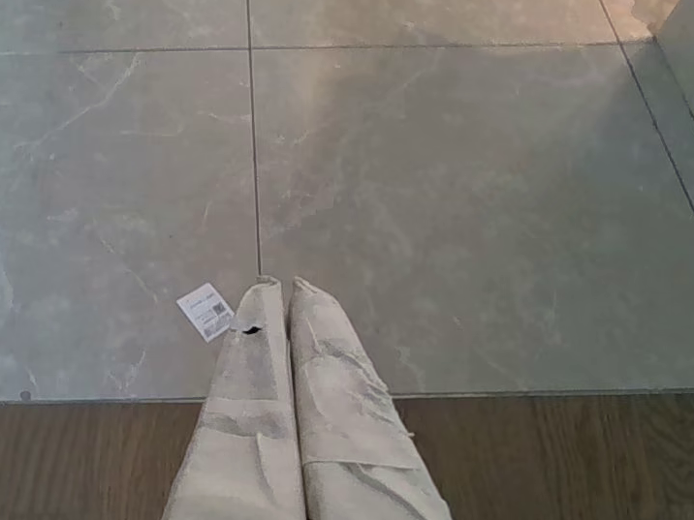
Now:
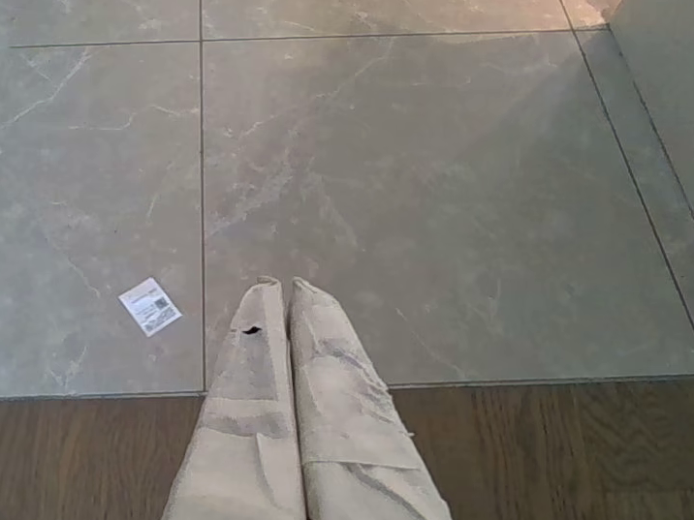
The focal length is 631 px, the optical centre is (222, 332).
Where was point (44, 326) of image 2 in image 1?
[102, 330]
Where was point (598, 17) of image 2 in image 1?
[644, 31]
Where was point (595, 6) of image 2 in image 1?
[641, 19]
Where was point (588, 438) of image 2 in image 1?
[650, 449]
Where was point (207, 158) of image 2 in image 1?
[260, 164]
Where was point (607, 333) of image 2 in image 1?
[665, 345]
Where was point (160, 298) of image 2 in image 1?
[218, 304]
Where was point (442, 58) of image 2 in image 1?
[490, 69]
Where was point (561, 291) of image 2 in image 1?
[617, 303]
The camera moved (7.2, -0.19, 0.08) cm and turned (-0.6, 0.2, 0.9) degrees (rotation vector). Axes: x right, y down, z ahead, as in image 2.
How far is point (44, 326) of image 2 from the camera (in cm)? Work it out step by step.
In image 1: (102, 330)
Lens distortion: small
Corrected for the turn = (102, 330) rotated by (0.6, -0.2, -0.9) degrees = (100, 325)
Parallax in x = 100 - 44 = 56 px
Pixels from centre = 100 - 222 = -122 px
Depth = (focal length × move right - pixels from centre × move ahead) / parallax = (631 × 7.2 - (-122) × 0.08) / 56 = (4543.2 - (-9.76)) / 56 = 4552.96 / 56 = 81.3 cm
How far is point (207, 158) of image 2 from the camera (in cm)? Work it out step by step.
In image 1: (260, 164)
Lens distortion: small
Corrected for the turn = (260, 164) rotated by (0.6, -0.2, -0.9) degrees = (255, 156)
Parallax in x = 255 - 207 = 48 px
Pixels from centre = 255 - 222 = 33 px
Depth = (focal length × move right - pixels from centre × move ahead) / parallax = (631 × 7.2 - 33 × 0.08) / 48 = (4543.2 - 2.64) / 48 = 4540.56 / 48 = 94.6 cm
